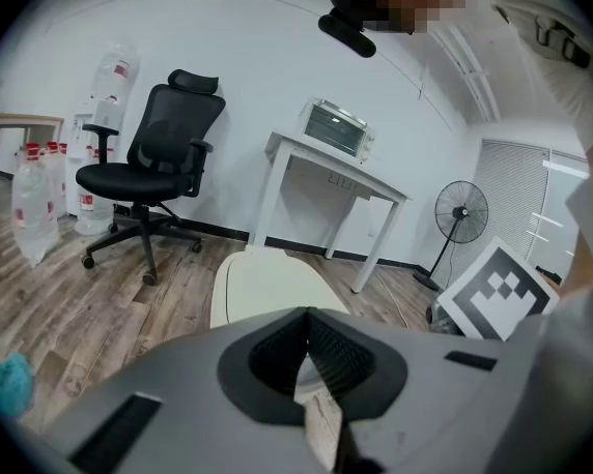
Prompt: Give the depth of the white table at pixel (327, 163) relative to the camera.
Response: roughly 61.4 centimetres

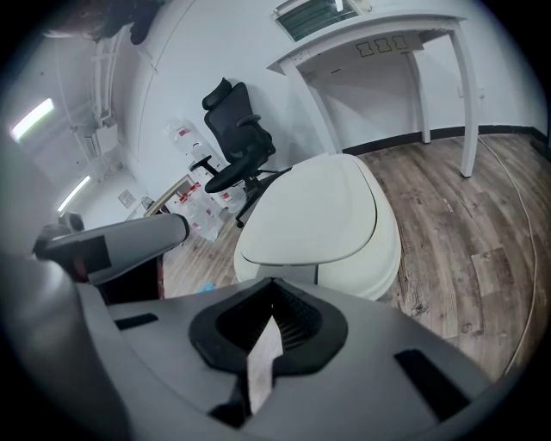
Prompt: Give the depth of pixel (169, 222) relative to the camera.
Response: roughly 7.7 centimetres

